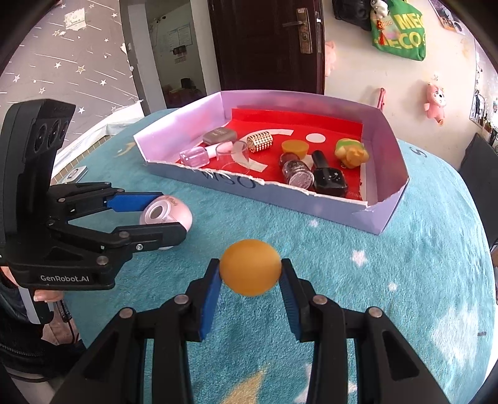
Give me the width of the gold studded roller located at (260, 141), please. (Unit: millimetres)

Somewhere near 38 millimetres.

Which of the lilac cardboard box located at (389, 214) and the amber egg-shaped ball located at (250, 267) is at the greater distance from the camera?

My answer is the lilac cardboard box.

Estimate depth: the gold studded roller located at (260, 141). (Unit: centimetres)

About 25 centimetres.

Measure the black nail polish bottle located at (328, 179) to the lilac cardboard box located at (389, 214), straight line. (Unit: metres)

Around 0.07 metres, point to point.

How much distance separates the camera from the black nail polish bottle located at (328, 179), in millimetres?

Somewhere near 176 millimetres.

